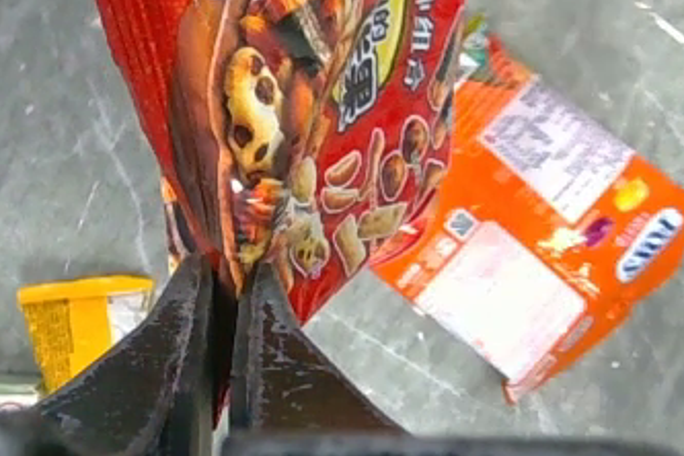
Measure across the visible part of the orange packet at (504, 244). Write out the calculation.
True span: about 12.0 cm
Endpoints: (443, 324), (597, 123)
Span in pixels = sqrt((597 - 443)^2 + (324 - 123)^2) = 253 px
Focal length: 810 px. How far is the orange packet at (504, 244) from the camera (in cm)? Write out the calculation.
Distance from the camera = focal length * true span / span in pixels = 810 * 12.0 / 253 = 38.4 cm
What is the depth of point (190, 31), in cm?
11.8
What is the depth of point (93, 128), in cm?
42.2
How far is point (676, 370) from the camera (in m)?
0.404
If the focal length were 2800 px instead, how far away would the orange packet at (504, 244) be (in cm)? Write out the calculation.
Distance from the camera = focal length * true span / span in pixels = 2800 * 12.0 / 253 = 132.8 cm
